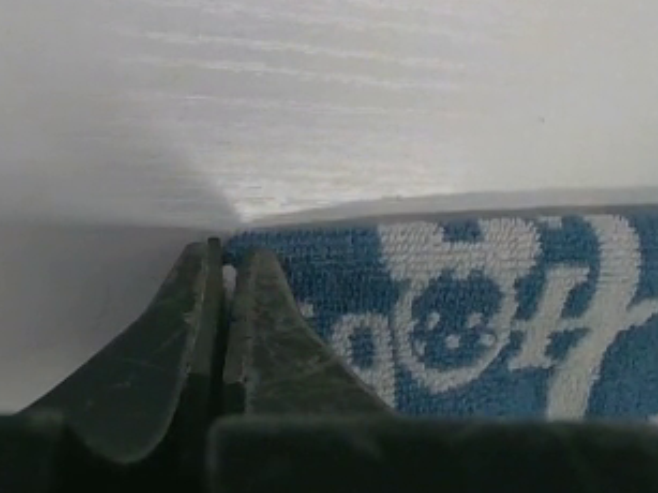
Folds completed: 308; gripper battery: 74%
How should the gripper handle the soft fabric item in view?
It should pinch the fabric gently near an edge and lift slowly to avoid pulling its loops.
Along the viewing direction, how far away is point column 652, row 341 in centimeters? Roughly is fine. Just the number.
19
From the camera, how far is the towel at pixel column 607, row 309 in centimeters? Roughly is fine. Just the number.
18
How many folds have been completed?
A total of 308 folds have been completed.
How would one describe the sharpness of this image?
Somewhat soft and blurry.
I want to know how far point column 412, row 406 is from the towel at pixel column 607, row 309. Use centimeters. Roughly is fine. Just the number.
5
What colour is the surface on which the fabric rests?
The surface is white.
